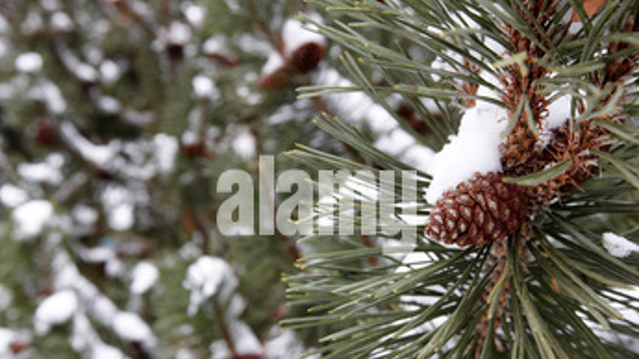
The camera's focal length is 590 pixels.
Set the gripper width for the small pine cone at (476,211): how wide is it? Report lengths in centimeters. 2.8
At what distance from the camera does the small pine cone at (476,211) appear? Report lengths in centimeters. 25.6
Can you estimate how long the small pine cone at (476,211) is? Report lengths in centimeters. 4.6
